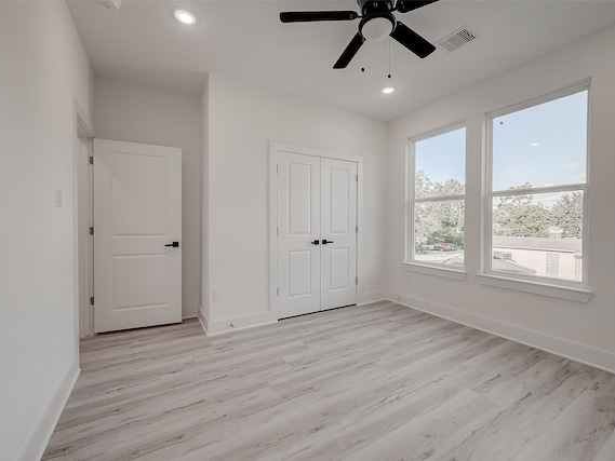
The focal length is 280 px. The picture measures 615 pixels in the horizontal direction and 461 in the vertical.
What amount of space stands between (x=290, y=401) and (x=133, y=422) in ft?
3.15

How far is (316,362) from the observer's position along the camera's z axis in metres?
2.44

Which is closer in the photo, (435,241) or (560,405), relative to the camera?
(560,405)

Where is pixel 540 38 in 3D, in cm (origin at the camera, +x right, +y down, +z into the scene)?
(206, -169, 235)

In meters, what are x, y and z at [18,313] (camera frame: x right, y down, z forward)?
(-1.36, 0.39, 1.38)

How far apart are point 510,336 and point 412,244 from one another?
166 cm

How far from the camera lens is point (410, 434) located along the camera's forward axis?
158cm

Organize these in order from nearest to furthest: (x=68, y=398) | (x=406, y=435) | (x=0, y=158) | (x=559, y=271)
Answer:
(x=0, y=158)
(x=406, y=435)
(x=68, y=398)
(x=559, y=271)

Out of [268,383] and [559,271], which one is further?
[559,271]

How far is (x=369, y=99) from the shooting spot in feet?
11.9

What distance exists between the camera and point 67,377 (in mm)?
2054

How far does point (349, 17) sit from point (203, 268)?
286 cm

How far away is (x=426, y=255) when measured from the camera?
390cm

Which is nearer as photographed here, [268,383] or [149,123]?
[268,383]

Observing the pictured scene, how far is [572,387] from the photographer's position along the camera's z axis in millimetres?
1989

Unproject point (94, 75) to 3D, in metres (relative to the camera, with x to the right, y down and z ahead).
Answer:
(-2.34, -1.72, 3.18)

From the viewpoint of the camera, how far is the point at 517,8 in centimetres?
203

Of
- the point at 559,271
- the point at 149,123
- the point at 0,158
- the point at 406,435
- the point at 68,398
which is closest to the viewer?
the point at 0,158

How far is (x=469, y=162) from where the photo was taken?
3231 mm

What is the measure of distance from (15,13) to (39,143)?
1.98ft

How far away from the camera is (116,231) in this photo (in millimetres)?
3179

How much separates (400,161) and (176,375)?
3.81m

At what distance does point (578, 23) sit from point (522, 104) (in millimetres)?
744
